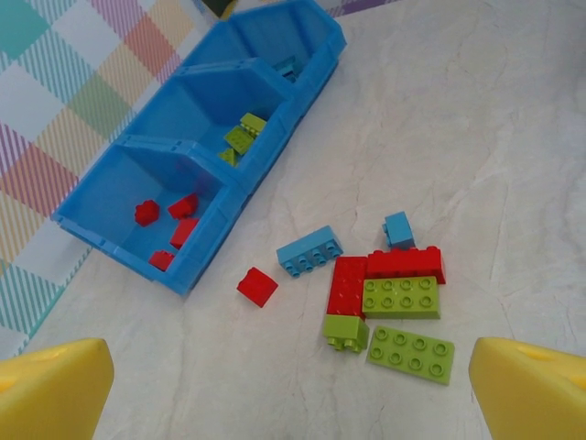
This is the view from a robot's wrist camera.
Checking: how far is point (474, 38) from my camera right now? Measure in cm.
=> The camera is 48.0 cm from point (474, 38).
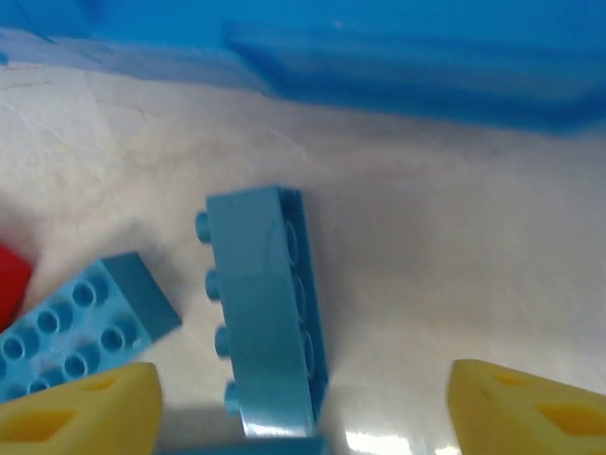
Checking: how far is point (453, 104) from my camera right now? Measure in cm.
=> The camera is 9.4 cm from point (453, 104).
